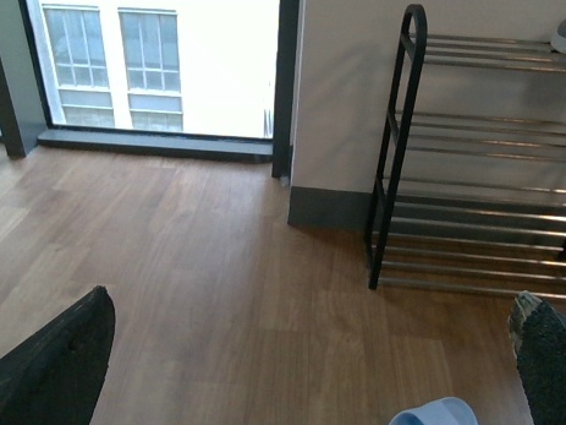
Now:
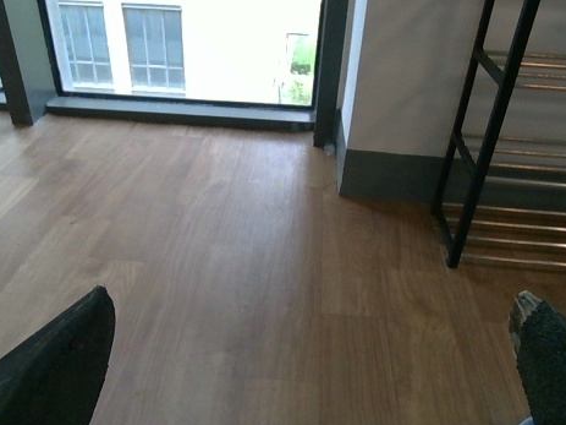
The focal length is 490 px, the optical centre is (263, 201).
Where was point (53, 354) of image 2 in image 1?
on the gripper
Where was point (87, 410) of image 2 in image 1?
on the gripper
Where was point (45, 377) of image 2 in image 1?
on the gripper
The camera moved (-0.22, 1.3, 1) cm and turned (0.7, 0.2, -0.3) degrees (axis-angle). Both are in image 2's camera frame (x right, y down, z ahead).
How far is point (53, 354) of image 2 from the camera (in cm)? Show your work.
Match in image 1: it moves with the camera, so can't triangulate
Depth by eye ≈ 7.7 cm
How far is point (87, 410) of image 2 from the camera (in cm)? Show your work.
Match in image 1: it moves with the camera, so can't triangulate
Depth by eye ≈ 8.8 cm
